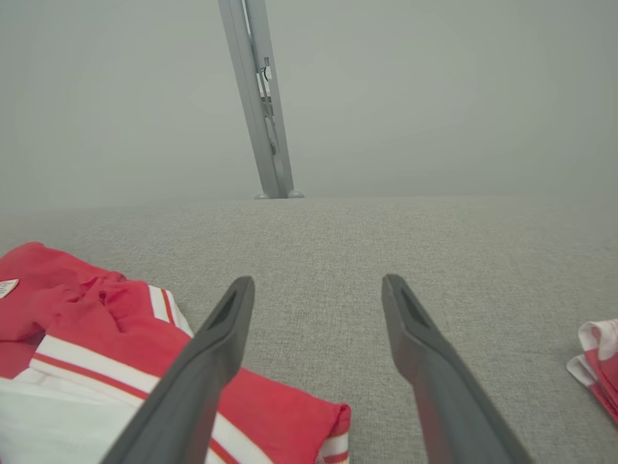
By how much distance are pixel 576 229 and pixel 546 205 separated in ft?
0.17

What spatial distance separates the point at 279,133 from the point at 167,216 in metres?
0.33

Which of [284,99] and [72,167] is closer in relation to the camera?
[284,99]

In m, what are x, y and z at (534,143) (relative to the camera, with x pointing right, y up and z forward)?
(0.405, 0.159, 0.571)

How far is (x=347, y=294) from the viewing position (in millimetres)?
240

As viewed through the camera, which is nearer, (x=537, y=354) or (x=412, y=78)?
(x=537, y=354)

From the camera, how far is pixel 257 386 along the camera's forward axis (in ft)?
0.50

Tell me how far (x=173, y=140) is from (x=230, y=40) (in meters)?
0.24

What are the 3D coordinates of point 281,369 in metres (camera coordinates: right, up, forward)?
(-0.017, -0.085, 0.191)

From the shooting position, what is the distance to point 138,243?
0.34 meters

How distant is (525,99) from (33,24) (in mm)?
914

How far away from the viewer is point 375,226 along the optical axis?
328 millimetres

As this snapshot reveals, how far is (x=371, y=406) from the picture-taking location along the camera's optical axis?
0.17 metres

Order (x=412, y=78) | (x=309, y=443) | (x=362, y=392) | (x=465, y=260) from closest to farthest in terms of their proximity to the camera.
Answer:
1. (x=309, y=443)
2. (x=362, y=392)
3. (x=465, y=260)
4. (x=412, y=78)

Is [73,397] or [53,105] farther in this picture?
[53,105]

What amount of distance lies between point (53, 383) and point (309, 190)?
603 mm

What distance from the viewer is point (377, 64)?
560mm

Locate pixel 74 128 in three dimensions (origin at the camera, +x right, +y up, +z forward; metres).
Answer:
(-0.526, 0.232, 0.726)

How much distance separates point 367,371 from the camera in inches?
7.25

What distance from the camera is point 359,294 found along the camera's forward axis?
23.9 centimetres

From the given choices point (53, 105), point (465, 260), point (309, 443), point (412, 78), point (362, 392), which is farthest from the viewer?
point (53, 105)

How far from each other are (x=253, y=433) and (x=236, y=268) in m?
0.17

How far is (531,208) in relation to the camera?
0.34m
